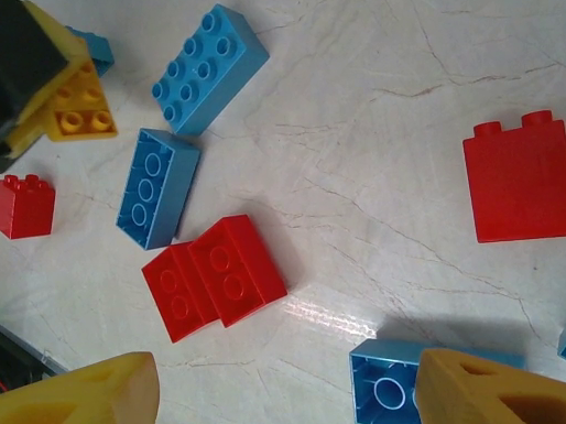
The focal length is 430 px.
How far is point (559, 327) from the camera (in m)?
0.157
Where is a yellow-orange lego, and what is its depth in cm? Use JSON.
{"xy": [82, 112], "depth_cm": 22.7}
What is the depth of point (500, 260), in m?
0.166
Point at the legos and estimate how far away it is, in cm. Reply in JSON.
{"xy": [522, 178], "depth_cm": 14.7}
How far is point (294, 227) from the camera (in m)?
0.219
